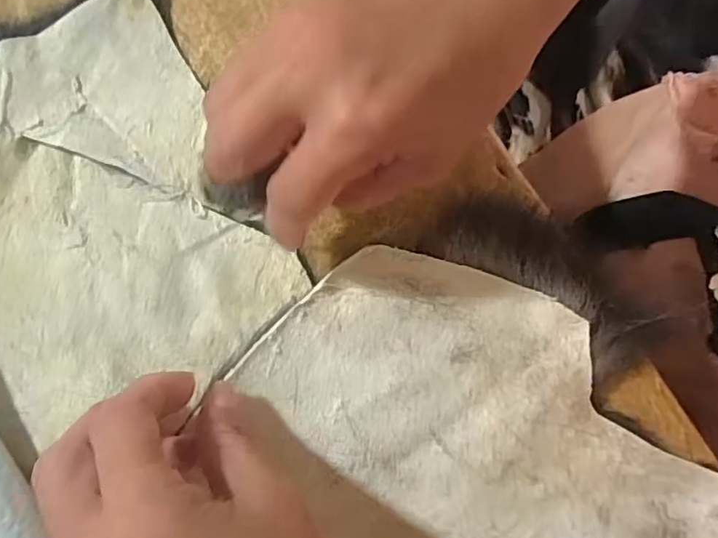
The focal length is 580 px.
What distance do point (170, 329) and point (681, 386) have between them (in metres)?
0.285

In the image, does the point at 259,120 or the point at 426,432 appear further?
the point at 426,432

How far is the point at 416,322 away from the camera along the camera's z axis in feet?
0.790

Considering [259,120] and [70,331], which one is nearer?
[259,120]

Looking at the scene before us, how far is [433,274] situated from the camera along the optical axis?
24.0 centimetres

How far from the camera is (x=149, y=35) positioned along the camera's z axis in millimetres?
251

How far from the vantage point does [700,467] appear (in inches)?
9.62

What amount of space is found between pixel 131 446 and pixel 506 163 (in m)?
0.191

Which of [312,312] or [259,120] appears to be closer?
[259,120]

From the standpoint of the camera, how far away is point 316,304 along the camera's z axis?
9.28 inches

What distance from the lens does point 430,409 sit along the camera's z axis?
239mm

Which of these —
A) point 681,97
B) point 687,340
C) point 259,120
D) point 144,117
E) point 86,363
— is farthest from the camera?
point 681,97

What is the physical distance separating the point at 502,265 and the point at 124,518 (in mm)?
162

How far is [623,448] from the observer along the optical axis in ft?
0.795

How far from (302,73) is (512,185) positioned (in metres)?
0.133

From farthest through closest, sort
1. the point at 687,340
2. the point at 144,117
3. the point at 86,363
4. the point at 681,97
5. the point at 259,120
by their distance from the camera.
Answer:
the point at 681,97, the point at 687,340, the point at 144,117, the point at 86,363, the point at 259,120

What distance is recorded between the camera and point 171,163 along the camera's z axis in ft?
0.797

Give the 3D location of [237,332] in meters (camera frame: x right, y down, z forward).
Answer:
(-0.050, 0.026, 0.236)

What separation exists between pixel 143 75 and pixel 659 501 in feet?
0.905

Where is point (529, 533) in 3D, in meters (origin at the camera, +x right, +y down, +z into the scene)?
(0.063, 0.099, 0.232)

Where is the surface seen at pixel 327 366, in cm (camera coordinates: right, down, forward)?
(-1.3, 3.9, 23.7)

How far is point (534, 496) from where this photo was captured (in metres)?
0.235

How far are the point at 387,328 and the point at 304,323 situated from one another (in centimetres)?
3.4
